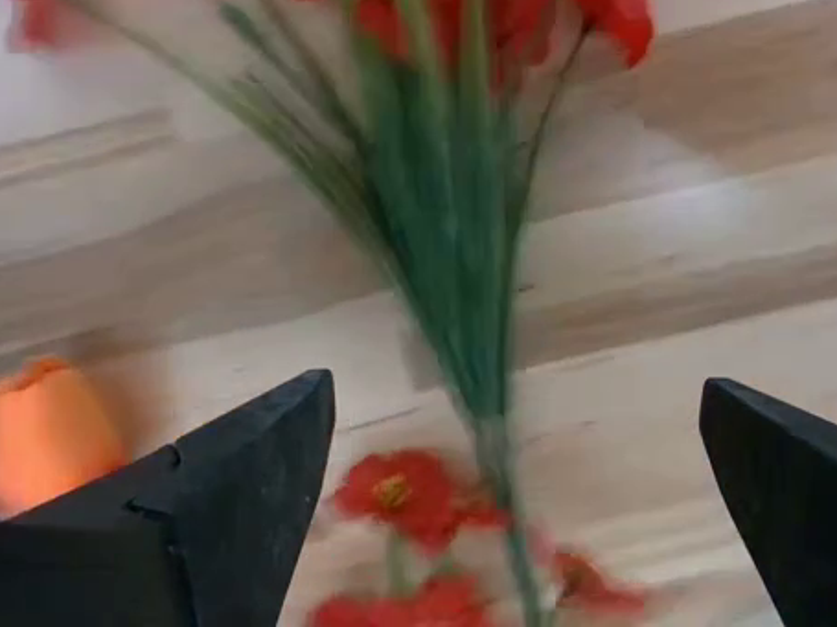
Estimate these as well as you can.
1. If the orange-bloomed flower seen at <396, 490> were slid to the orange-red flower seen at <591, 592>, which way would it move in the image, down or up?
down
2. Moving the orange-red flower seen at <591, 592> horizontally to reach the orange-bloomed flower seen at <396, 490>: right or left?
left
